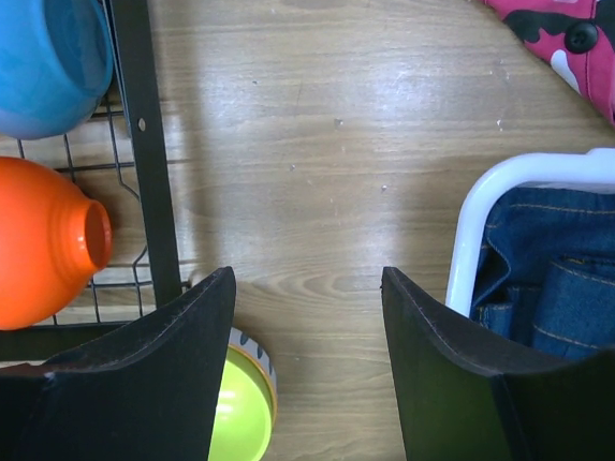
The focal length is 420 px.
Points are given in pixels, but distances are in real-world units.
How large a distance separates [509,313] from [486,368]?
198mm

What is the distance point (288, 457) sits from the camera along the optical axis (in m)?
0.39

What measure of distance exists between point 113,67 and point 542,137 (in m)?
0.32

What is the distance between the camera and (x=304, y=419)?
37.3 cm

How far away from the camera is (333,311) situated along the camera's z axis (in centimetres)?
34.5

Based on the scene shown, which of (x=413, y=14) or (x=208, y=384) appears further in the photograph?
(x=413, y=14)

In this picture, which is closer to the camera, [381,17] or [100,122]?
[381,17]

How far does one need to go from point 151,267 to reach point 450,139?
22.5cm

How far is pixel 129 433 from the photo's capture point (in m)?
0.07

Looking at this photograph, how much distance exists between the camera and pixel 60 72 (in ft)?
0.76

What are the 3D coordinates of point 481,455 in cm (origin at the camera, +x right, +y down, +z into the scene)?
(2.6, 3.4, 6.2)

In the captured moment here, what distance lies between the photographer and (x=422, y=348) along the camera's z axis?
0.09 m

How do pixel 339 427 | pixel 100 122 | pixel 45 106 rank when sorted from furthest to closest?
1. pixel 339 427
2. pixel 100 122
3. pixel 45 106

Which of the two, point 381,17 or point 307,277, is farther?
point 307,277

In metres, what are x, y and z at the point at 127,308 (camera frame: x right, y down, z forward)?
(-0.151, 0.065, 0.359)

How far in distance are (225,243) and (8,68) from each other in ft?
0.58

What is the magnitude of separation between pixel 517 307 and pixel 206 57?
270 mm

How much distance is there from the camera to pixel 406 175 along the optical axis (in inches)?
12.31

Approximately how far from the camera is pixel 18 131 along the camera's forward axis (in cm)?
24.2

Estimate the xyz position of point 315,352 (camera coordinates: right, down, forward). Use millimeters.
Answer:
(7, 102, 356)

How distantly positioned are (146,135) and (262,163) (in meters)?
0.08

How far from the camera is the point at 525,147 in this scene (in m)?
0.30

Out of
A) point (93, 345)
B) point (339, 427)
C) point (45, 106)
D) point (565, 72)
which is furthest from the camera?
point (339, 427)
